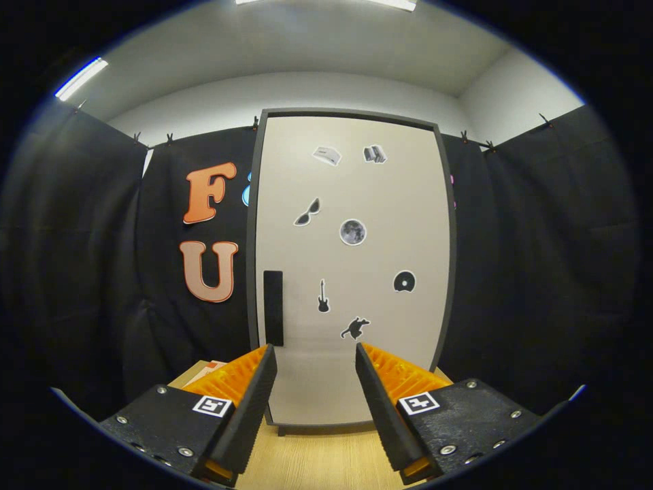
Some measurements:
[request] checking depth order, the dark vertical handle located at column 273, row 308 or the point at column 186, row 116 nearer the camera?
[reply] The dark vertical handle located at column 273, row 308
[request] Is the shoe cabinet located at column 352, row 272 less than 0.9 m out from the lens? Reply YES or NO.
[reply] YES
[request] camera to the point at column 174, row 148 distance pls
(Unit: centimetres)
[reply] 91.4 cm
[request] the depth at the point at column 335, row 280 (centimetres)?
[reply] 39.8 cm
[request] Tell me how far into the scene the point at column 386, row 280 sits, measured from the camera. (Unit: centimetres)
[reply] 40.0 cm
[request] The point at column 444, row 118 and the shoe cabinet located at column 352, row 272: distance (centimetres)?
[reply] 154.6 cm
